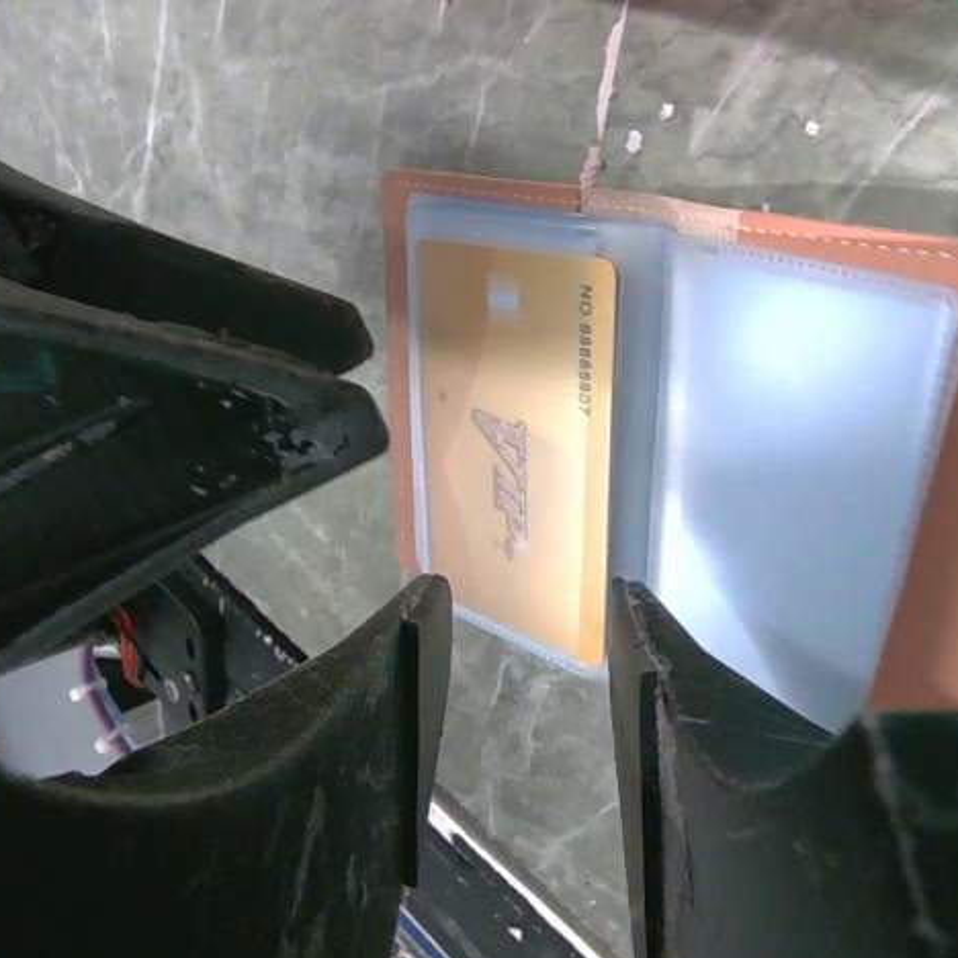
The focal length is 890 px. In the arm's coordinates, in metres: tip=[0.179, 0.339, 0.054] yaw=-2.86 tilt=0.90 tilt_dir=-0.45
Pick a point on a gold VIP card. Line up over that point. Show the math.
Gold VIP card: pixel (512, 332)
Where the gripper would land: (654, 542)
Gap right in the image ≈ -0.033 m
Gap up in the image ≈ 0.039 m
Image right, in the arm's axes = (cos(yaw), sin(yaw)) = (cos(-2.86), sin(-2.86)) = (-0.961, -0.278)
Image up, in the arm's axes = (-sin(yaw), cos(yaw)) = (0.278, -0.961)
Move = gap right × image right + gap up × image up = -0.033 × (-0.961, -0.278) + 0.039 × (0.278, -0.961) = (0.043, -0.028) m
Goal = tip + move = (0.179, 0.339) + (0.043, -0.028) = (0.222, 0.311) m
Distance to move = √(0.043² + (-0.028)²) = 0.051 m
Lined up to begin with (within 0.02 m)? 0.051 ≥ 0.02, so no
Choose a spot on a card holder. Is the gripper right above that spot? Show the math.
Card holder: pixel (688, 445)
Where the gripper would land: (654, 542)
Gap right in the image ≈ 0.009 m
Gap up in the image ≈ 0.022 m
Image right, in the arm's axes = (cos(yaw), sin(yaw)) = (cos(-2.86), sin(-2.86)) = (-0.961, -0.278)
Image up, in the arm's axes = (-sin(yaw), cos(yaw)) = (0.278, -0.961)
Move = gap right × image right + gap up × image up = 0.009 × (-0.961, -0.278) + 0.022 × (0.278, -0.961) = (-0.003, -0.024) m
Goal = tip + move = (0.179, 0.339) + (-0.003, -0.024) = (0.176, 0.315) m
Distance to move = √((-0.003)² + (-0.024)²) = 0.024 m
Lined up (within 0.02 m)? 0.024 ≥ 0.02, so no
